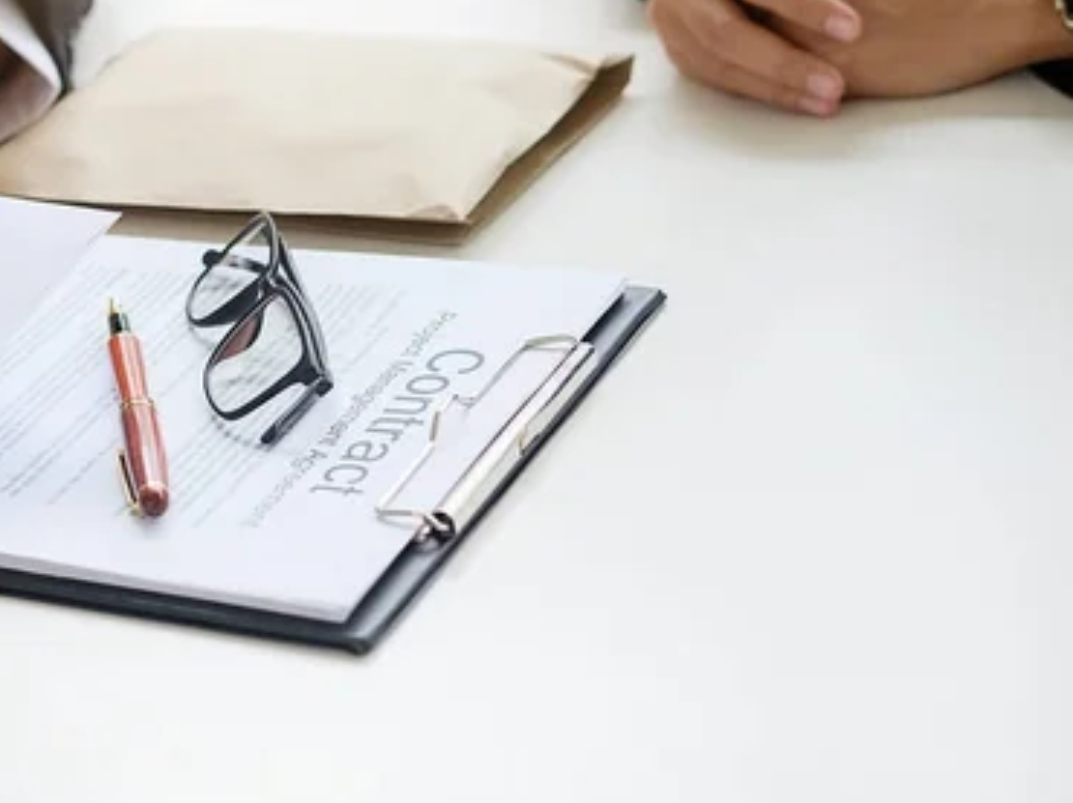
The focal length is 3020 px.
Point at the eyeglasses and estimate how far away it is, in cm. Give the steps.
Pixel: (259, 329)
Edges: (242, 230), (279, 439)
Apparent size = √((279 - 242)² + (439 - 230)²) = 212 px
Physical size ≈ 6.6 cm
Distance = focal length × physical size / apparent size = 3020 × 6.6 / 212 = 94.0 cm
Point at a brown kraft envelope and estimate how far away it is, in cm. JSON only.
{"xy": [311, 129], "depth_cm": 104.8}
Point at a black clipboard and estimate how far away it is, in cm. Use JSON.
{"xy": [242, 618], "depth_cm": 82.2}
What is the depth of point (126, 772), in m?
0.78
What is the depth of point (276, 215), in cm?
101.4
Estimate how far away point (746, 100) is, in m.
1.09
